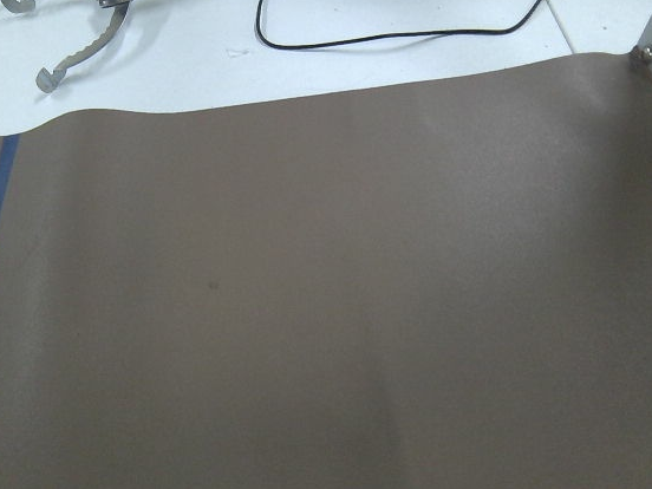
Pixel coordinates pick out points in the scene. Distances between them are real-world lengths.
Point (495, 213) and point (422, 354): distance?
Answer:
3.3in.
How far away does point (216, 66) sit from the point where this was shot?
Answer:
19.4in.
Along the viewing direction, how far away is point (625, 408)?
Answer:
8.8in.
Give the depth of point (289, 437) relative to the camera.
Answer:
8.9in.
